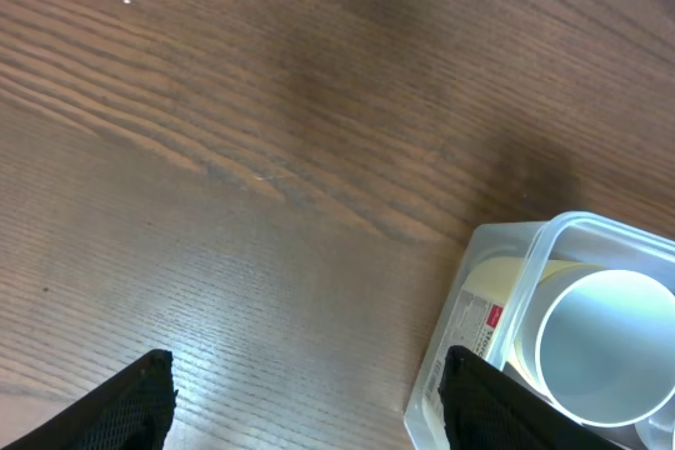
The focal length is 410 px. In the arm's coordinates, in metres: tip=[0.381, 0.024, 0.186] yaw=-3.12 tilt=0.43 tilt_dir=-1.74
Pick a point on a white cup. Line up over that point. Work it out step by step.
White cup: at (603, 343)
Spot straight below the gripper: (273, 264)
Gap right in the picture ≈ 0.186 m
Gap up in the picture ≈ -0.035 m
Picture right, in the arm's axes = (cos(yaw), sin(yaw)) = (cos(-3.12), sin(-3.12)) = (-1.000, -0.022)
Picture up, in the arm's axes = (-sin(yaw), cos(yaw)) = (0.022, -1.000)
Move = gap right × picture right + gap up × picture up = 0.186 × (-1.000, -0.022) + (-0.035) × (0.022, -1.000) = (-0.187, 0.031) m
Target = tip + move = (0.381, 0.024) + (-0.187, 0.031) = (0.194, 0.055) m
Distance to move = √((-0.187)² + 0.031²) = 0.190 m
Lined up before moving (within 0.02 m)? 0.190 ≥ 0.02, so no
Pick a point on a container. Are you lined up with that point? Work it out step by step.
Container: at (580, 238)
Spot straight below the gripper: (273, 264)
Gap right in the picture ≈ 0.160 m
Gap up in the picture ≈ 0.026 m
Picture right, in the arm's axes = (cos(yaw), sin(yaw)) = (cos(-3.12), sin(-3.12)) = (-1.000, -0.022)
Picture up, in the arm's axes = (-sin(yaw), cos(yaw)) = (0.022, -1.000)
Move = gap right × picture right + gap up × picture up = 0.160 × (-1.000, -0.022) + 0.026 × (0.022, -1.000) = (-0.159, -0.030) m
Target = tip + move = (0.381, 0.024) + (-0.159, -0.030) = (0.222, -0.006) m
Distance to move = √((-0.159)² + (-0.030)²) = 0.162 m
Lined up (within 0.02 m)? 0.162 ≥ 0.02, so no
